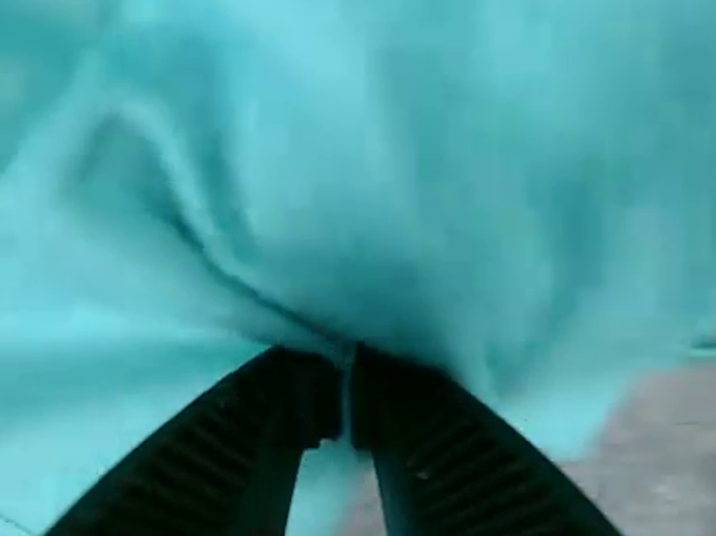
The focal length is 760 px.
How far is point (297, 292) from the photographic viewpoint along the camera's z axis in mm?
136

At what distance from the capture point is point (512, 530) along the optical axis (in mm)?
86

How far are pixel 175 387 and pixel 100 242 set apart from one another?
3.4cm

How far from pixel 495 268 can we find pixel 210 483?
6.5 centimetres

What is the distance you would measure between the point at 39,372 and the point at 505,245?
0.300ft

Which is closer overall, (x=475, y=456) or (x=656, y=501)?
(x=475, y=456)

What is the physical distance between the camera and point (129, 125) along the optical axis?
122 millimetres

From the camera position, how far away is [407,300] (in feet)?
0.45

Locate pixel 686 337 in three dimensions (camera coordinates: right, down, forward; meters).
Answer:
(0.062, 0.013, 0.143)

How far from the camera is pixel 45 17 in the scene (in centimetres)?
11.5

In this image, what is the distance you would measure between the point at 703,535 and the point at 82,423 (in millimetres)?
144

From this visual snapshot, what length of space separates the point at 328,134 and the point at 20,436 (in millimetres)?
91

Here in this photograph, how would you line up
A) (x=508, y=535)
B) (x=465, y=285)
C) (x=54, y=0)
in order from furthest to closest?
(x=465, y=285), (x=54, y=0), (x=508, y=535)

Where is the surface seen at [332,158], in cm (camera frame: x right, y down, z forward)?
(-0.4, -1.8, 12.4)

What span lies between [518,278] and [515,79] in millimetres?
38

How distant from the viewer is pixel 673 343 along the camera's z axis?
14.4cm

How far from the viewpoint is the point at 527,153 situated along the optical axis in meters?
0.12

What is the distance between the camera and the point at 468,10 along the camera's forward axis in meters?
0.11

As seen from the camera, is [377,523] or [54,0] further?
[377,523]

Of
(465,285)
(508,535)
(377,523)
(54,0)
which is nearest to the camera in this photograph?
(508,535)

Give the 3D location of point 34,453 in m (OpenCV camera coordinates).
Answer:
(-0.066, 0.038, 0.158)

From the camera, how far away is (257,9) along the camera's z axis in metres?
0.11
